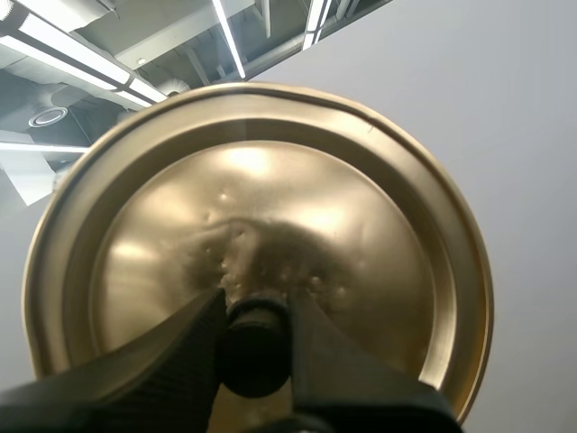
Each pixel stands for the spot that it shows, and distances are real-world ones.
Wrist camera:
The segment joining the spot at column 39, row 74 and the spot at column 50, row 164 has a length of 0.65 meters.
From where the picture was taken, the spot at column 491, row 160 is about 0.37 meters away.
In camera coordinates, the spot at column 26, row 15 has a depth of 1.57 meters.
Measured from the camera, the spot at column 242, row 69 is 3.23 meters away.
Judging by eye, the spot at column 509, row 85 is 0.36 meters from the camera.
